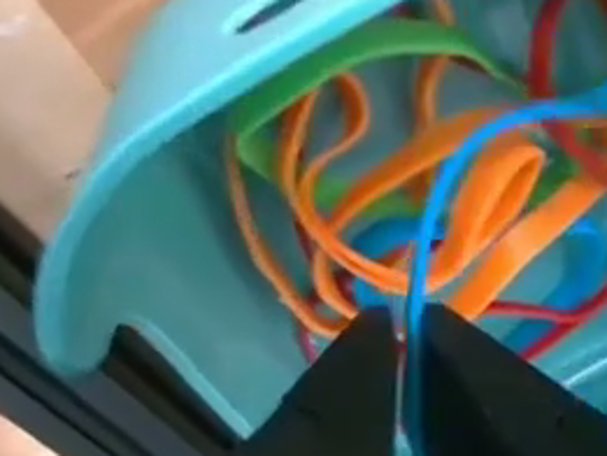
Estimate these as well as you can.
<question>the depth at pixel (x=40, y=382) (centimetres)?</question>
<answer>Approximately 13.8 centimetres</answer>
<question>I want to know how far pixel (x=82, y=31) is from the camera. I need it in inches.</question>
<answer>Approximately 4.9 inches</answer>
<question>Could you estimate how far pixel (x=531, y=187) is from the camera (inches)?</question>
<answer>Approximately 5.6 inches</answer>
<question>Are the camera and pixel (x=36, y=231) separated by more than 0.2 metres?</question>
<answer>No</answer>
